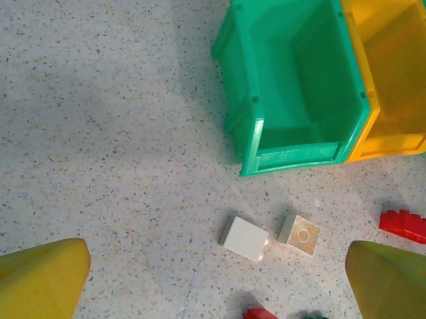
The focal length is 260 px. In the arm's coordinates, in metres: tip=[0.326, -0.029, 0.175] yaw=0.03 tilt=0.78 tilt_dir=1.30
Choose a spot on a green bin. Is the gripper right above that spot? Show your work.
Green bin: pixel (299, 86)
Going straight down, the gripper lands at: (169, 238)
Error right in the picture ≈ 0.151 m
Error up in the picture ≈ 0.181 m
Picture right, in the arm's axes = (cos(yaw), sin(yaw)) = (cos(0.03), sin(0.03)) = (1.000, 0.030)
Picture up, in the arm's axes = (-sin(yaw), cos(yaw)) = (-0.030, 1.000)
Move = error right * picture right + error up * picture up = 0.151 * (1.000, 0.030) + 0.181 * (-0.030, 1.000) = (0.146, 0.186) m
Goal = tip + move = (0.326, -0.029) + (0.146, 0.186) = (0.472, 0.157) m
Length of the move = sqrt(0.146^2 + 0.186^2) = 0.236 m
Lined up (within 0.02 m)? 0.236 >= 0.02, so no
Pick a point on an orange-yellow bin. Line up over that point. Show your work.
Orange-yellow bin: pixel (393, 73)
Going straight down, the gripper lands at: (169, 238)
Error right in the picture ≈ 0.271 m
Error up in the picture ≈ 0.203 m
Picture right, in the arm's axes = (cos(yaw), sin(yaw)) = (cos(0.03), sin(0.03)) = (1.000, 0.030)
Picture up, in the arm's axes = (-sin(yaw), cos(yaw)) = (-0.030, 1.000)
Move = error right * picture right + error up * picture up = 0.271 * (1.000, 0.030) + 0.203 * (-0.030, 1.000) = (0.265, 0.211) m
Goal = tip + move = (0.326, -0.029) + (0.265, 0.211) = (0.591, 0.182) m
Length of the move = sqrt(0.265^2 + 0.211^2) = 0.339 m
Lined up before moving (within 0.02 m)? 0.339 >= 0.02, so no
